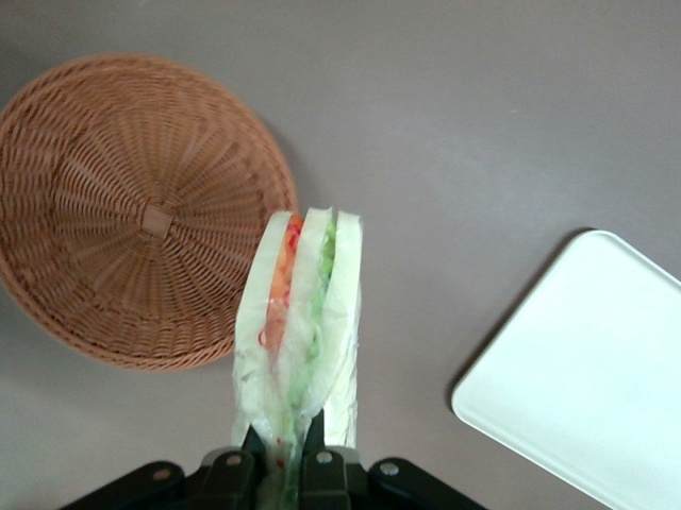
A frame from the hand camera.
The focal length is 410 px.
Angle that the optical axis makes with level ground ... 77 deg
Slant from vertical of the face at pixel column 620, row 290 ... 89 deg
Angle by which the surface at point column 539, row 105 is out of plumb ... 90 deg
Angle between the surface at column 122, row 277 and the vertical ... 89 deg
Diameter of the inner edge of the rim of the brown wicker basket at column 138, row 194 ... 26.9 cm
